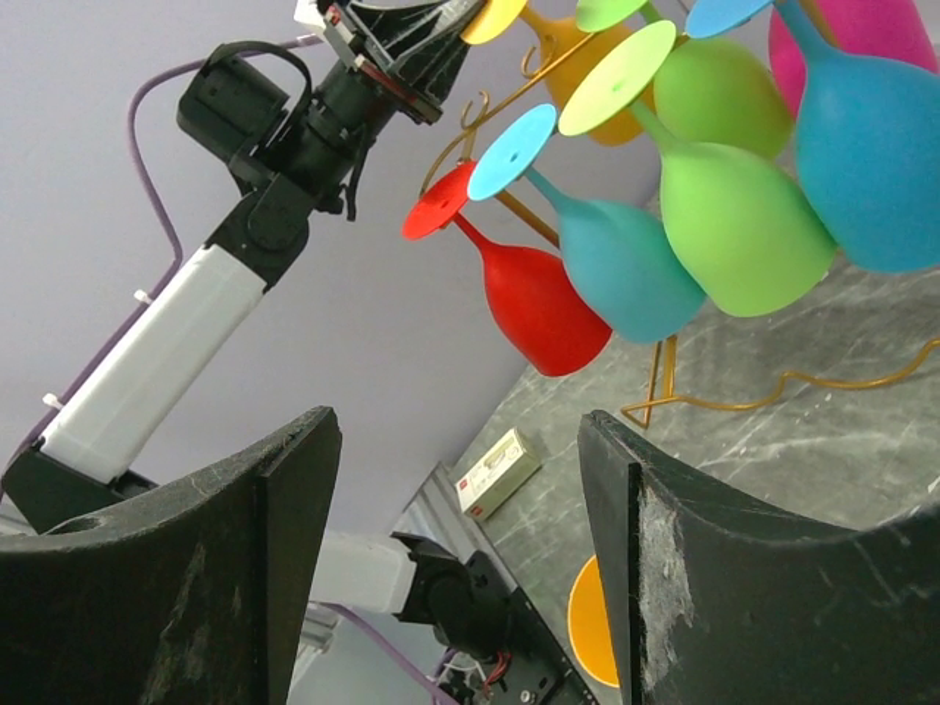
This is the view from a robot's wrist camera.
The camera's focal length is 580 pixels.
Right now, the pink bowl at pixel <876, 28> is 34.7 centimeters from the gripper tips.
